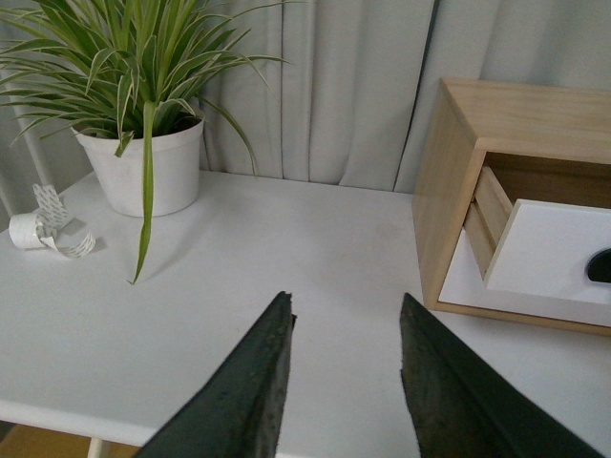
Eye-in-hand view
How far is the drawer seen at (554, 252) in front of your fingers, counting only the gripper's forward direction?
0.154 m
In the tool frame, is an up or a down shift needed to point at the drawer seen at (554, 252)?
Down
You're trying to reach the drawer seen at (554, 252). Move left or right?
Right
